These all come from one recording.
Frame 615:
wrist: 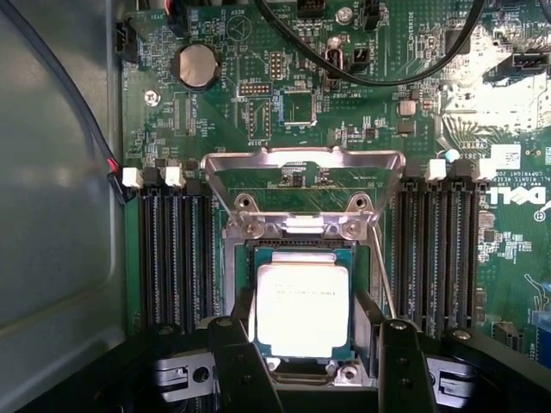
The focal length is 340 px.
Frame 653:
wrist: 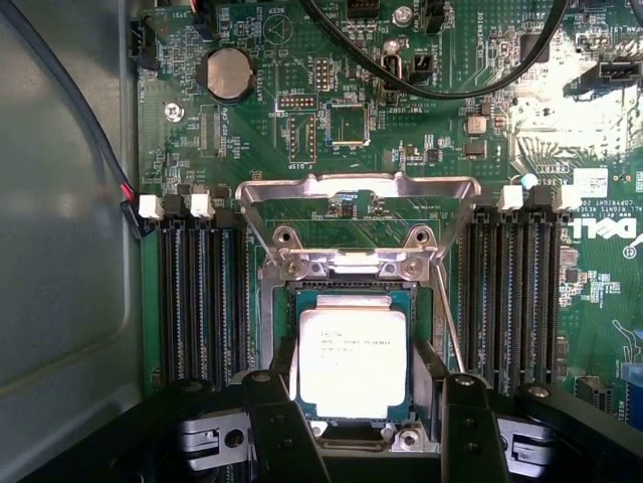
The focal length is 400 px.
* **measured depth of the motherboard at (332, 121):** 16.4 cm.
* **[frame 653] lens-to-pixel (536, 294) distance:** 15.8 cm.
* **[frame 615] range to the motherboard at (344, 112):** 16.4 cm.
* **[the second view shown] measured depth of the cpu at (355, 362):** 14.8 cm.
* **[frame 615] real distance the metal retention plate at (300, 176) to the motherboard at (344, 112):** 3.8 cm.
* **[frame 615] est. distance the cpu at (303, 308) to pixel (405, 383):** 7.8 cm.
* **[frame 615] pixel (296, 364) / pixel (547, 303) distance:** 12.3 cm.
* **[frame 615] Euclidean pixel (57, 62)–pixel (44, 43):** 0.8 cm.
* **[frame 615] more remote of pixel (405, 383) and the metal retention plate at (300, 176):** The metal retention plate at (300, 176).
